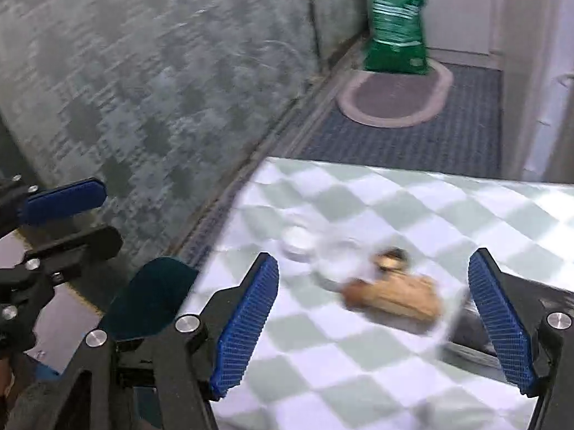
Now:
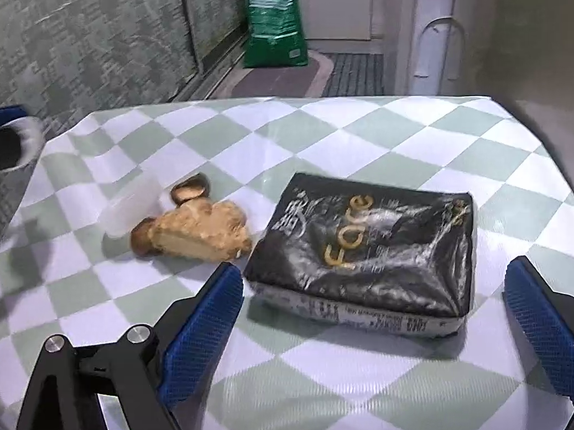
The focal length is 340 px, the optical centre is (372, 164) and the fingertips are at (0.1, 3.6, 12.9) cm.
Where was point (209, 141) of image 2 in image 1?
[397, 214]
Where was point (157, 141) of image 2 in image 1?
[348, 206]
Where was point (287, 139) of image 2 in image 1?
[459, 222]
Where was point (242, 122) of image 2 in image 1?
[424, 201]
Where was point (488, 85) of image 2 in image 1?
out of view
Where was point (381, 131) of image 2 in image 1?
[527, 222]
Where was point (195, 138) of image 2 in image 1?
[384, 209]
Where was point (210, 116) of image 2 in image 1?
[394, 190]
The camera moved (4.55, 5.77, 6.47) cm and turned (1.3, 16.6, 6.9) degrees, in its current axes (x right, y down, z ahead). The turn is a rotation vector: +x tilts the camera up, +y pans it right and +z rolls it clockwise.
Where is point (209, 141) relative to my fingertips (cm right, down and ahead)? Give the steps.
Match in image 1: (397, 214)
Lens distortion: too large to triangulate
Estimated depth ≈ 17.9 cm
Right of the camera ≈ -9.4 cm
Down from the camera ≈ -1.3 cm
From the fingertips = (right, down, depth) − fingertips = (-9.4, -1.3, 17.9) − (0.1, 3.6, 12.9) = (-9.5, -4.9, 5.0) cm
Between the fingers? no
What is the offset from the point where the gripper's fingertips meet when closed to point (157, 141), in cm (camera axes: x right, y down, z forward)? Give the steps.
Match in image 1: (348, 206)
Lens distortion: too large to triangulate
Estimated depth ≈ 17.7 cm
Right of the camera ≈ -13.1 cm
Down from the camera ≈ -1.4 cm
From the fingertips = (right, down, depth) − fingertips = (-13.1, -1.4, 17.7) − (0.1, 3.6, 12.9) = (-13.2, -5.0, 4.8) cm
Between the fingers? no
